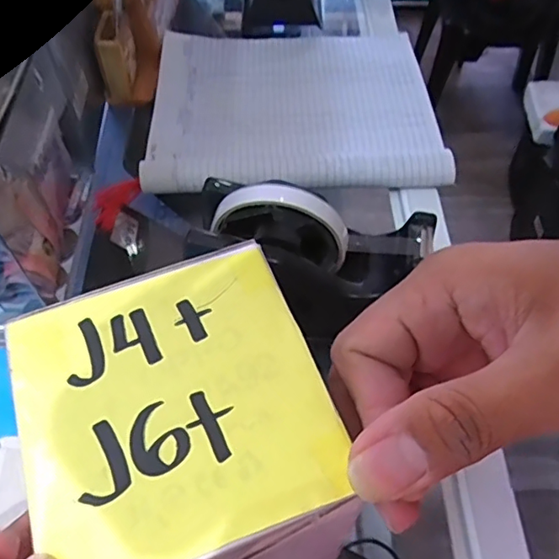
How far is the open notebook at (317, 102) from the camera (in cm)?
50.2
